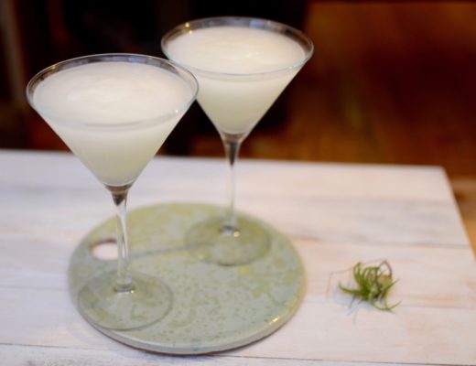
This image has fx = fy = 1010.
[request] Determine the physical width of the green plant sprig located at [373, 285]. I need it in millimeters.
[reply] I'd estimate 43 millimeters.
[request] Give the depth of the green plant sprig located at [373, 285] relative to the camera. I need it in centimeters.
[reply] It's about 75.0 centimeters away.
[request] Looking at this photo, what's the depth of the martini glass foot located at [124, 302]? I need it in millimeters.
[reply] Looks like 742 millimeters.
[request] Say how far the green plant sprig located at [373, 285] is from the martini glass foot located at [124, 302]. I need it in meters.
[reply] Roughly 0.184 meters.
